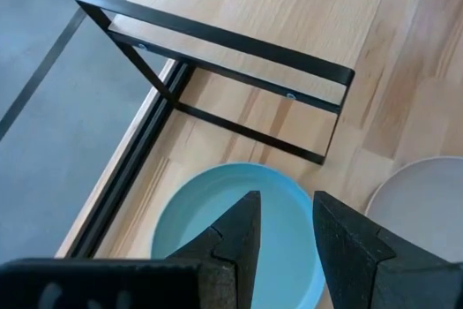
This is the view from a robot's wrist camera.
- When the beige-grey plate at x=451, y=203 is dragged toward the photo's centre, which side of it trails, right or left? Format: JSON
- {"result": "right"}
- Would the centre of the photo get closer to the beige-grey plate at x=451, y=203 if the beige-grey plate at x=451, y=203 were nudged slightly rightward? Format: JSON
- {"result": "no"}
